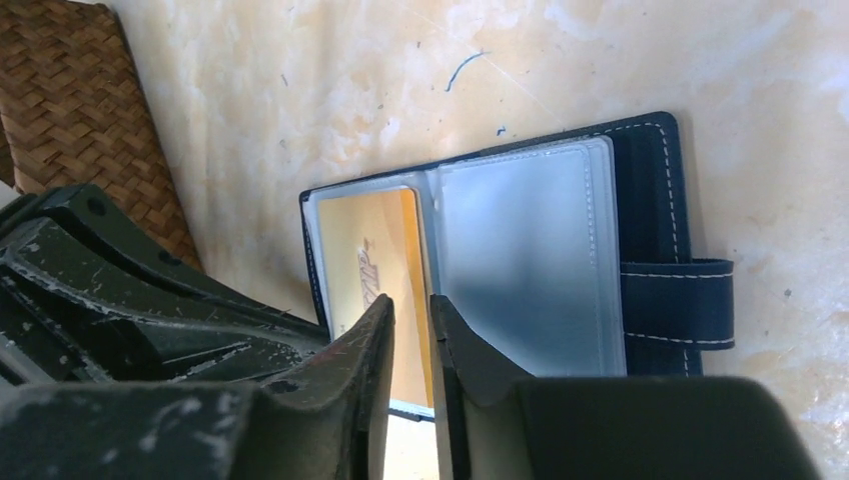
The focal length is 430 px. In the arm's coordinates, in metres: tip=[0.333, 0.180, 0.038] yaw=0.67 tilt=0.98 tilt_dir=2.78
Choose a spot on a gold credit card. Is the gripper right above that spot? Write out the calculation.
Gold credit card: pixel (366, 222)
Where the gripper would land: (451, 292)
Error right in the image: about -0.032 m
Error up in the image: about 0.027 m
Image right, in the arm's axes = (cos(yaw), sin(yaw)) = (cos(0.67), sin(0.67)) = (0.784, 0.621)
Image up, in the arm's axes = (-sin(yaw), cos(yaw)) = (-0.621, 0.784)
Move = error right * image right + error up * image up = -0.032 * (0.784, 0.621) + 0.027 * (-0.621, 0.784) = (-0.042, 0.001) m
New position = tip + move = (0.333, 0.180) + (-0.042, 0.001) = (0.291, 0.181) m
Distance to move = sqrt((-0.042)^2 + 0.001^2) = 0.042 m
Lined up (within 0.02 m)? 0.042 >= 0.02, so no
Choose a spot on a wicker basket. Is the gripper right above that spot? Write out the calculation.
Wicker basket: pixel (75, 117)
Where the gripper would land: (451, 292)
Error right in the image: about -0.244 m
Error up in the image: about 0.087 m
Image right, in the arm's axes = (cos(yaw), sin(yaw)) = (cos(0.67), sin(0.67)) = (0.784, 0.621)
Image up, in the arm's axes = (-sin(yaw), cos(yaw)) = (-0.621, 0.784)
Move = error right * image right + error up * image up = -0.244 * (0.784, 0.621) + 0.087 * (-0.621, 0.784) = (-0.245, -0.083) m
New position = tip + move = (0.333, 0.180) + (-0.245, -0.083) = (0.088, 0.097) m
Distance to move = sqrt((-0.245)^2 + (-0.083)^2) = 0.259 m
Lined up (within 0.02 m)? 0.259 >= 0.02, so no
